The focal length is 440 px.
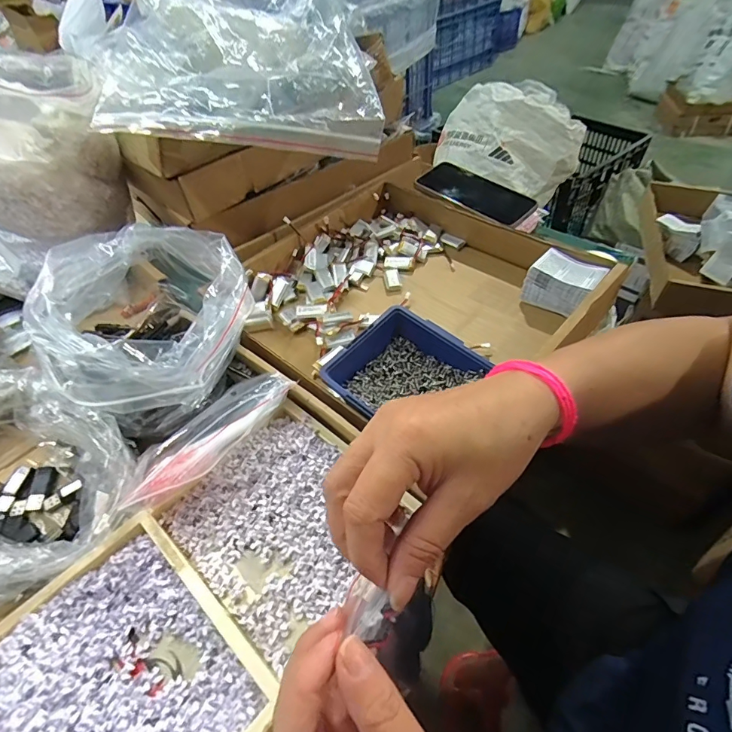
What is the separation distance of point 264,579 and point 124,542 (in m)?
0.12

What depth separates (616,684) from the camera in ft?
1.23

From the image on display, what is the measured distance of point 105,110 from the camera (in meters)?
0.47

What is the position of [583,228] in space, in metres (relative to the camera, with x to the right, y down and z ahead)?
(0.797, -0.504, 1.599)

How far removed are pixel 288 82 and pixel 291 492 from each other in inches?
17.34

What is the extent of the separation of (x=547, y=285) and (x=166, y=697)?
20.12 inches

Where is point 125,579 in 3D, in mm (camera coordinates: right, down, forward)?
(-189, 168, 343)

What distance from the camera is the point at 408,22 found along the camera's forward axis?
147.0 cm

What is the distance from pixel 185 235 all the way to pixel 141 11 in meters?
0.26

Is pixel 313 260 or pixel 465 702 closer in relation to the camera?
pixel 313 260

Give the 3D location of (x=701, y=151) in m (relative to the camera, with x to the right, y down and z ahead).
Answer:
(1.648, -1.053, 2.141)

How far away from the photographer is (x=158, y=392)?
377mm

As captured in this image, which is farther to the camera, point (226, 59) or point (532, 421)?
point (226, 59)

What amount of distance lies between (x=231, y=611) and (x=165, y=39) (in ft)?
1.96

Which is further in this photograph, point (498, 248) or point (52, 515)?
point (498, 248)

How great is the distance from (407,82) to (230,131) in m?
1.52

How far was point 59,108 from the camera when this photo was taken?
0.50m

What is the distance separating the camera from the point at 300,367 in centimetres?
50.2

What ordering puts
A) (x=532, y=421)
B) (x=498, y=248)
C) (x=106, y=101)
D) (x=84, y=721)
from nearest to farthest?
1. (x=532, y=421)
2. (x=84, y=721)
3. (x=106, y=101)
4. (x=498, y=248)

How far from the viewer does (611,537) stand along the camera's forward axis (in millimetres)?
1153

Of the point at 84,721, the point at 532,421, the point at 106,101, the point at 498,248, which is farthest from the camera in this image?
the point at 498,248

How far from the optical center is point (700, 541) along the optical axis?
1.08 meters

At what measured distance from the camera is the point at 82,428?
37.0 cm
